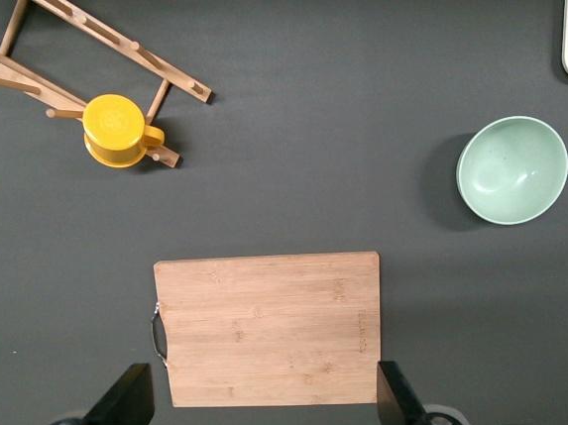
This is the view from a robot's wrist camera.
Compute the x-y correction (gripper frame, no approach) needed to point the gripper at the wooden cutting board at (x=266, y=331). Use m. left 0.027 m and down 0.109 m
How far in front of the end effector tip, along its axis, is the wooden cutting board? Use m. about 0.409 m
